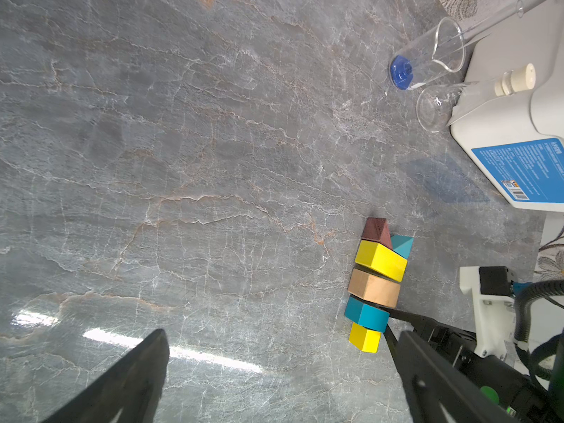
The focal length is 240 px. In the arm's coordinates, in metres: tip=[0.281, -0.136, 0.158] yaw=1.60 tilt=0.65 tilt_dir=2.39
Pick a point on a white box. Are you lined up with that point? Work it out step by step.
White box: at (558, 121)
Spot straight below the gripper: (205, 263)
Error right in the picture: about 0.393 m
Error up in the picture: about 0.146 m
Picture right, in the arm's axes = (cos(yaw), sin(yaw)) = (cos(1.60), sin(1.60)) = (-0.029, 1.000)
Picture up, in the arm's axes = (-sin(yaw), cos(yaw)) = (-1.000, -0.029)
Move = error right * picture right + error up * picture up = 0.393 * (-0.029, 1.000) + 0.146 * (-1.000, -0.029) = (-0.157, 0.389) m
Goal = tip + move = (0.281, -0.136) + (-0.157, 0.389) = (0.124, 0.253) m
Distance to move = sqrt((-0.157)^2 + 0.389^2) = 0.419 m
Lined up (within 0.02 m)? 0.419 >= 0.02, so no
